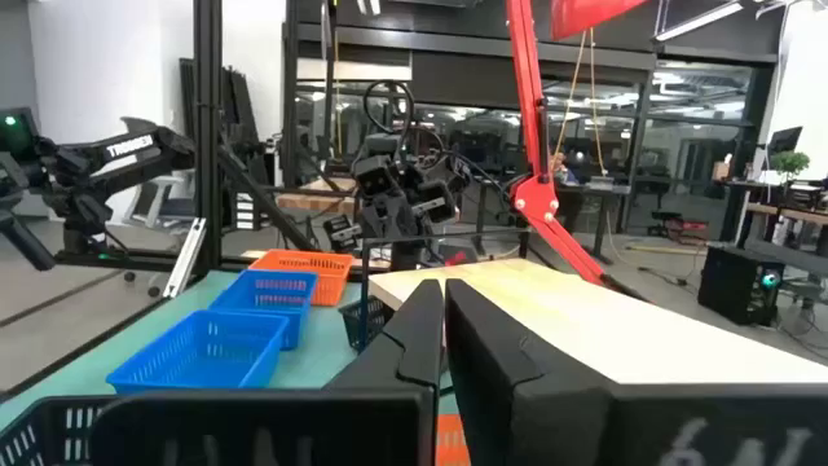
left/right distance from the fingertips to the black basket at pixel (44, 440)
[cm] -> Left by 27.5 cm
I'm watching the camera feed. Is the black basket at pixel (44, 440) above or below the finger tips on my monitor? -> Below
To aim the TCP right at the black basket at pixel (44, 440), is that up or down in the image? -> Down
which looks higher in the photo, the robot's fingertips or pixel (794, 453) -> The robot's fingertips
